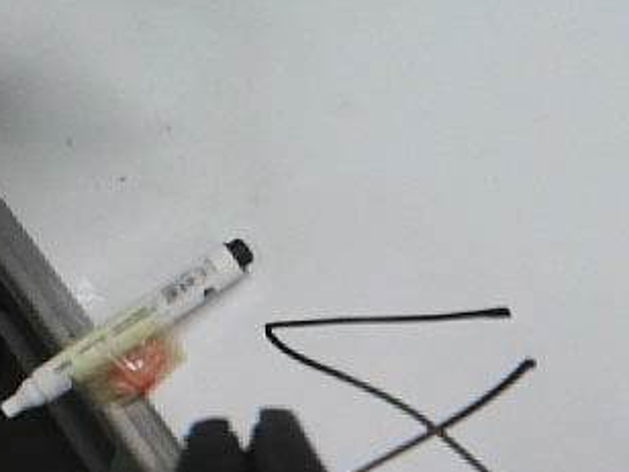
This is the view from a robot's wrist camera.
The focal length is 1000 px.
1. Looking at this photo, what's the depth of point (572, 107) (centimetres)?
Depth: 42.8 centimetres.
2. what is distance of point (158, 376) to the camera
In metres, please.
Roughly 0.424 metres from the viewpoint.
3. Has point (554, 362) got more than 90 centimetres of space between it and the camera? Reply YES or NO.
NO.
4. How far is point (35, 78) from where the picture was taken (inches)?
20.3 inches from the camera.
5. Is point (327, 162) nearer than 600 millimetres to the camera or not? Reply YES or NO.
YES.
